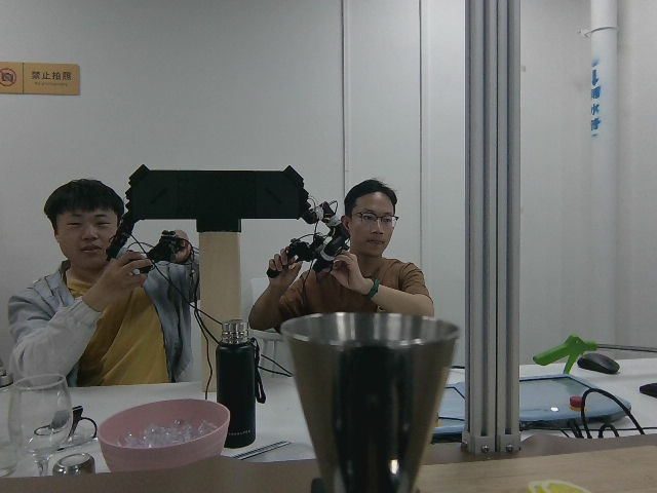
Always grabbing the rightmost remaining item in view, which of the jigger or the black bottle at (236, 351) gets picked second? The black bottle.
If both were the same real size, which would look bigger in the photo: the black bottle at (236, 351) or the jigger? The jigger.
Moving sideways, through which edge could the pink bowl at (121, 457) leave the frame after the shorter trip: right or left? Left.
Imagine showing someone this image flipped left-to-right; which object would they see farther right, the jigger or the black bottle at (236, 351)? The black bottle.
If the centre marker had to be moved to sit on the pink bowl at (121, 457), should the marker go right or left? Left.
